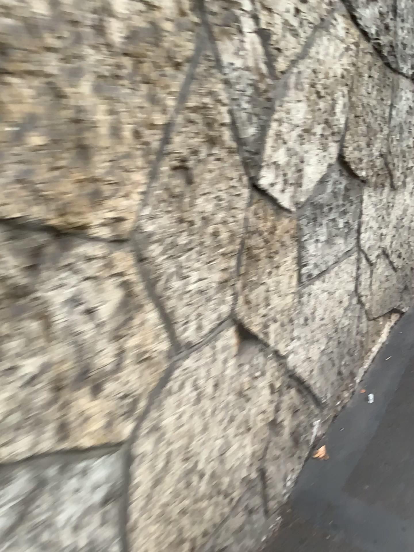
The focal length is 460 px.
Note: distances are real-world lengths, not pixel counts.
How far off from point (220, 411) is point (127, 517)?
1.04 ft

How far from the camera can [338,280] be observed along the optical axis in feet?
5.22

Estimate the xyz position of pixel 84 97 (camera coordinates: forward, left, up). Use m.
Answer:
(0.63, 0.17, 0.24)

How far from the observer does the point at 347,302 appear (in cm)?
170

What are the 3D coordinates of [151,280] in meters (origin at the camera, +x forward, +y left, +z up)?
(0.82, 0.10, -0.02)

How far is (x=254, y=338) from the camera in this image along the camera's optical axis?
1.17 meters

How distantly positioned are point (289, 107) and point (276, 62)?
0.12 meters

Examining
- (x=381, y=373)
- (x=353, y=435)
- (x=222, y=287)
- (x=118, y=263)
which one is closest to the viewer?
(x=118, y=263)

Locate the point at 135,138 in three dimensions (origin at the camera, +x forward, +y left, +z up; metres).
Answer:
(0.73, 0.11, 0.21)

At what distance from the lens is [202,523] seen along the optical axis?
1.09m

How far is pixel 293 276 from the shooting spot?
1.30 meters

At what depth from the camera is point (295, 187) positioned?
47.9 inches

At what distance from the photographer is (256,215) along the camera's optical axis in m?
1.07

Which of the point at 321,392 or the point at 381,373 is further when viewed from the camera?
the point at 381,373

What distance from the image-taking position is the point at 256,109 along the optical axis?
3.28ft

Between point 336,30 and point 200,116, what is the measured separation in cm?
66

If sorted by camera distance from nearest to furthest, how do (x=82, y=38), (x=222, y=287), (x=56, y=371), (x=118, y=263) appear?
(x=82, y=38), (x=56, y=371), (x=118, y=263), (x=222, y=287)

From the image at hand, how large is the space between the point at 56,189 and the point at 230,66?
1.57ft

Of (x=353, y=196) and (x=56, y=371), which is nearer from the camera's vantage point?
(x=56, y=371)

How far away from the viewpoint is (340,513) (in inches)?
56.6

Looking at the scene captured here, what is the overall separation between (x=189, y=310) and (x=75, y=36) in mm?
523

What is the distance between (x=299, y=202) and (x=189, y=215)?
484mm
